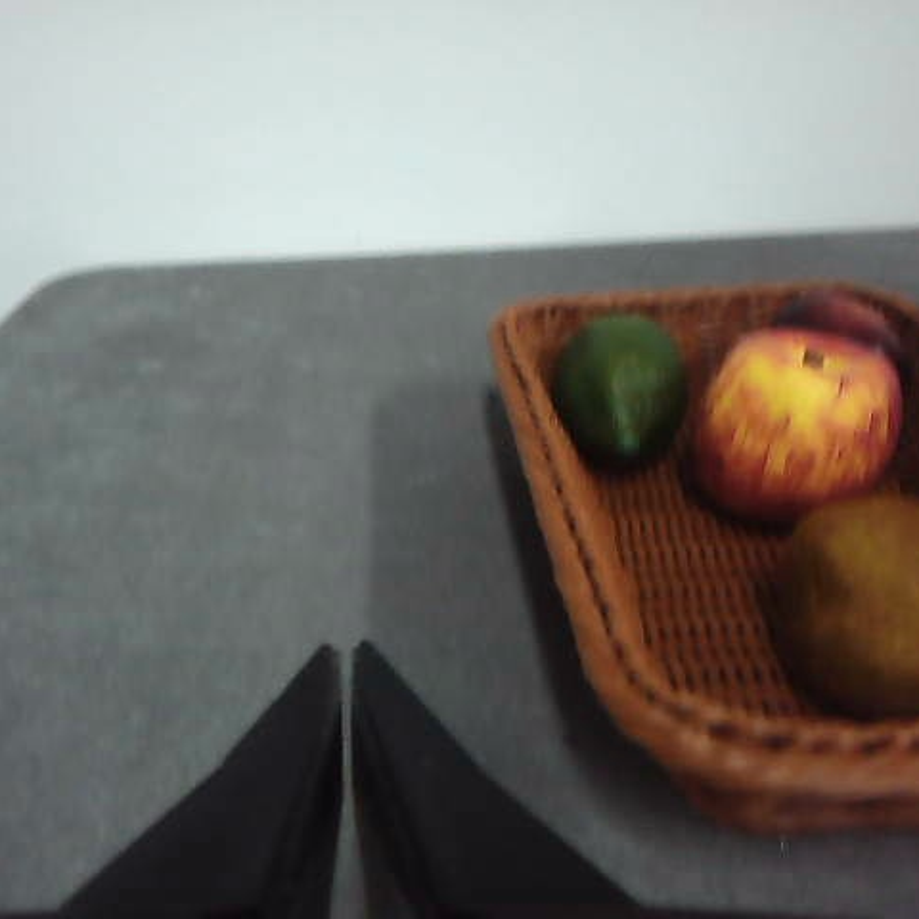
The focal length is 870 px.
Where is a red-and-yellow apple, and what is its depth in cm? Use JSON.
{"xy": [795, 418], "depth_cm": 30.7}
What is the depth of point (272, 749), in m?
0.092
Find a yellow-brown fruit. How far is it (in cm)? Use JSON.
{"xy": [872, 605], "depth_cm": 24.2}
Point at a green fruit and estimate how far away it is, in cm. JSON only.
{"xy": [621, 385], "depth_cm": 36.1}
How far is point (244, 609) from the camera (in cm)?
33.4
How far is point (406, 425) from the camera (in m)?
0.455
